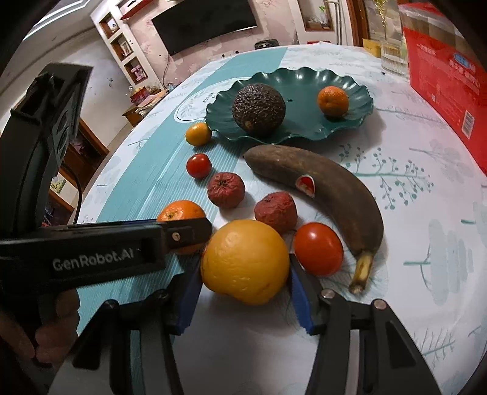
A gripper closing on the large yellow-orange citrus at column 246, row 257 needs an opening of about 4.8 centimeters.
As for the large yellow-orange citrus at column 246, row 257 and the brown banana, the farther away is the brown banana.
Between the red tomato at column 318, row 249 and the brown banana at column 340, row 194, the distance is 4.1 centimeters.
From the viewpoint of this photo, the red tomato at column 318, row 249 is 10.1 centimeters away.
